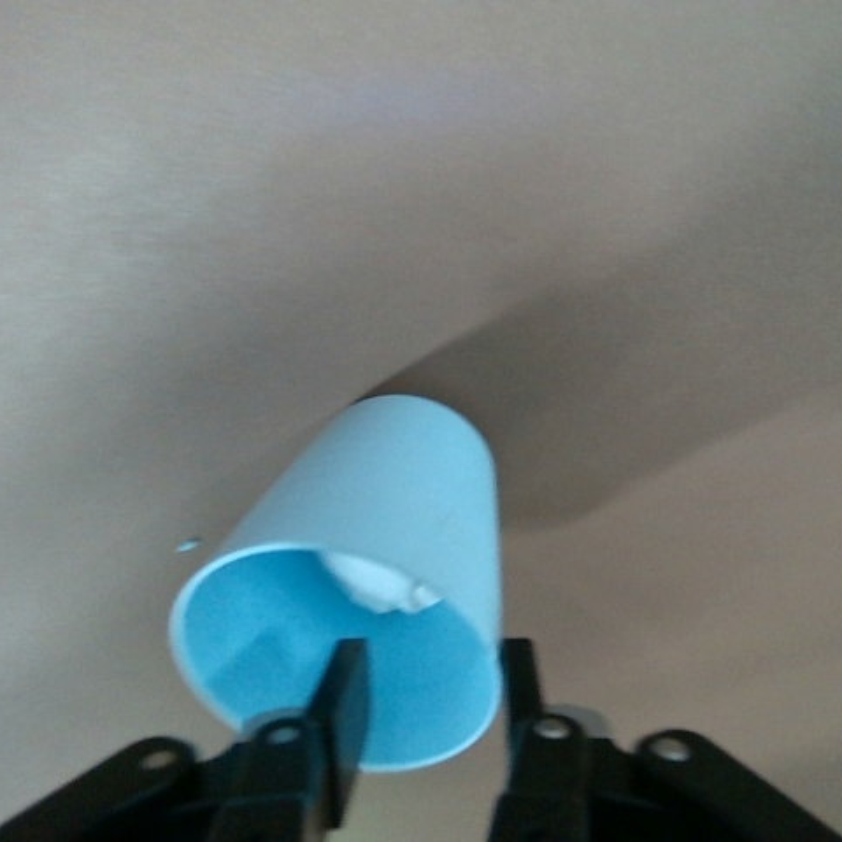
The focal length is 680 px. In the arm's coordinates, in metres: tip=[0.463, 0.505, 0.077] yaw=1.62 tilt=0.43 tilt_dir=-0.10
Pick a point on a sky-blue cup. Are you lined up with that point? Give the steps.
Sky-blue cup: at (372, 542)
Going straight down, the gripper lands at: (460, 482)
Error right in the image ≈ -0.010 m
Error up in the image ≈ 0.044 m, ignoring height (the point only appears below the landing spot because of the viewpoint)
Image right, in the arm's axes = (cos(yaw), sin(yaw)) = (cos(1.62), sin(1.62)) = (-0.049, 0.999)
Image up, in the arm's axes = (-sin(yaw), cos(yaw)) = (-0.999, -0.049)
Move = error right × image right + error up × image up = -0.010 × (-0.049, 0.999) + 0.044 × (-0.999, -0.049) = (-0.043, -0.012) m
Target = tip + move = (0.463, 0.505) + (-0.043, -0.012) = (0.420, 0.493) m
Distance to move = √((-0.043)² + (-0.012)²) = 0.045 m
Lined up (within 0.02 m)? 0.045 ≥ 0.02, so no
